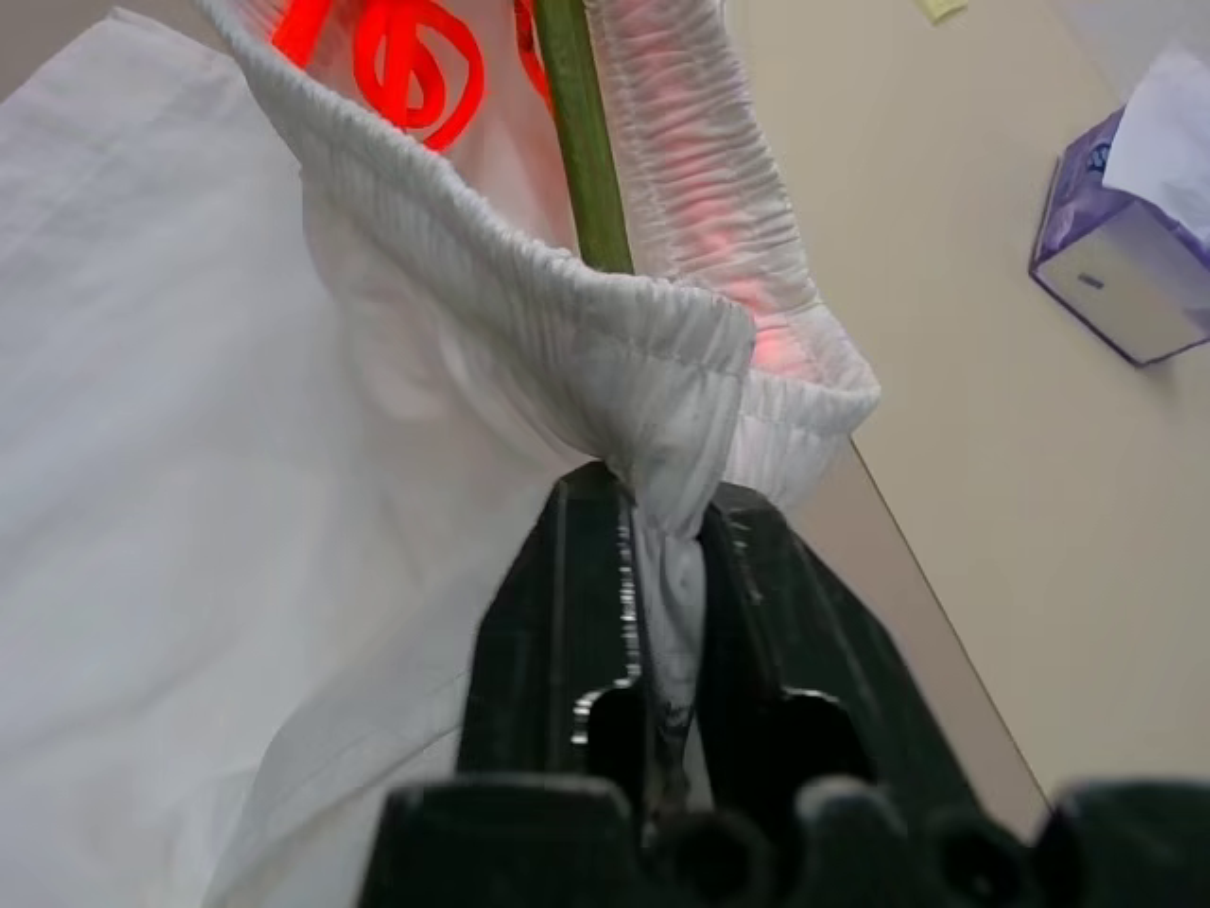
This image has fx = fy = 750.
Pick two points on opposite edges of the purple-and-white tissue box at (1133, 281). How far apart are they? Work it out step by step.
Actual size ≈ 12.6 cm
Edges: (1057, 165), (1178, 350)
Size in the image = √((1178 - 1057)² + (350 - 165)²) = 221 px
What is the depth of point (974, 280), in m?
0.388
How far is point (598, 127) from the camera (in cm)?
11.4
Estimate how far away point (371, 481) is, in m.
0.199
